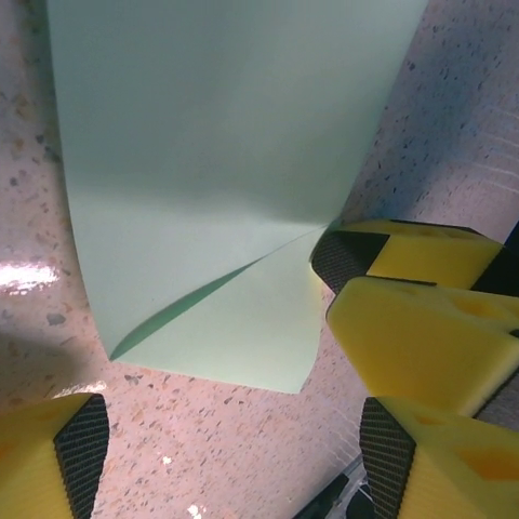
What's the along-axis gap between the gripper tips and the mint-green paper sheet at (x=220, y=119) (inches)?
0.9

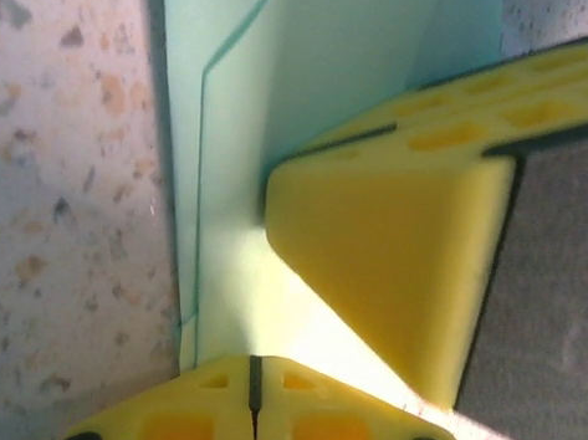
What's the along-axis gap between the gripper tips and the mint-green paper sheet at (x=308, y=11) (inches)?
0.8

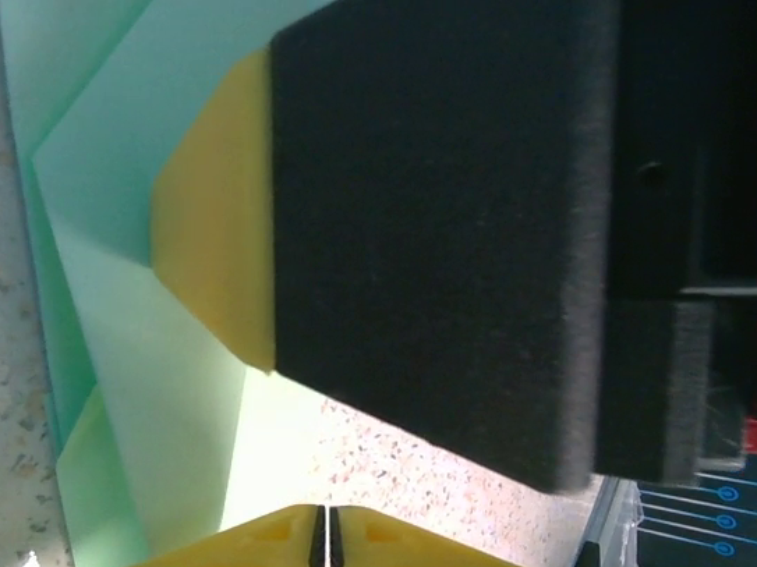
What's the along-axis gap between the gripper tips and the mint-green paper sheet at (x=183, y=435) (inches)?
1.0

